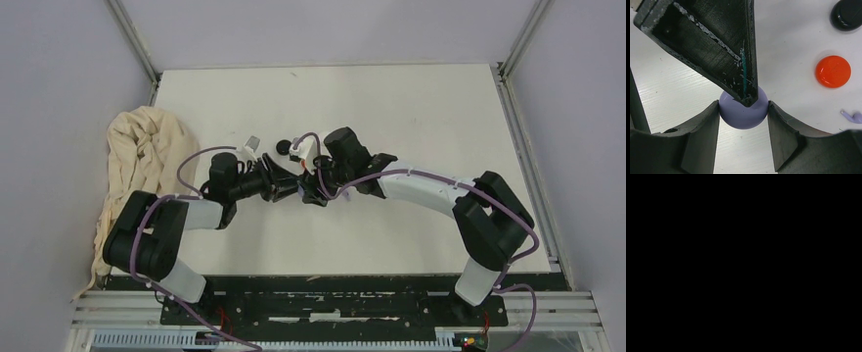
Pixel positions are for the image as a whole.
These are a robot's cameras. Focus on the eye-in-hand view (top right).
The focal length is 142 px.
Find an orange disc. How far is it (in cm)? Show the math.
Pixel: (833, 71)
Edges: (832, 55), (832, 88)
Apparent span = 88 − 55 = 33 px
Real span ≈ 4.8 cm
Depth = focal length × real span ÷ apparent span = 142 × 4.8 ÷ 33 = 20.7 cm
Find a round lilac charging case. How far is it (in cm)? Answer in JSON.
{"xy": [743, 113], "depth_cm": 13.1}
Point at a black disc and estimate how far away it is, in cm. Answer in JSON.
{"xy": [847, 15], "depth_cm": 20.4}
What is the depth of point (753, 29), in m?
0.090
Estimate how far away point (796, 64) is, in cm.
22.7
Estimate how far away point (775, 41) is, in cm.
22.9
